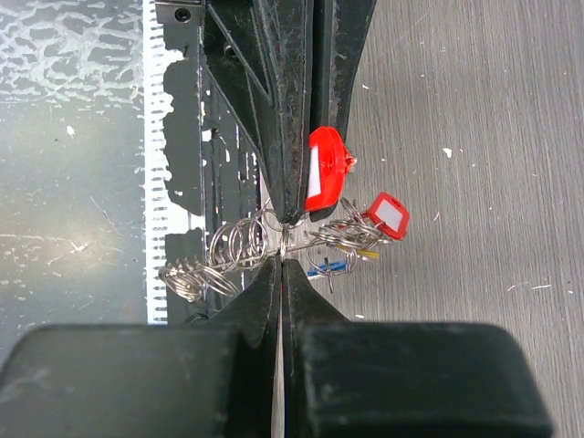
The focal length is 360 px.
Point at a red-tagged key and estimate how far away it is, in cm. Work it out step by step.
Pixel: (331, 160)
Endpoints: (328, 206), (334, 129)
Span in pixels = √((334 - 328)² + (206 - 129)²) = 77 px
Physical span ≈ 2.2 cm
Depth = focal length × physical span / span in pixels = 360 × 2.2 / 77 = 10.3 cm
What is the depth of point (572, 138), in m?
0.34
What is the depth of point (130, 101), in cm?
40.7
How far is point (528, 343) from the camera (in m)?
0.33
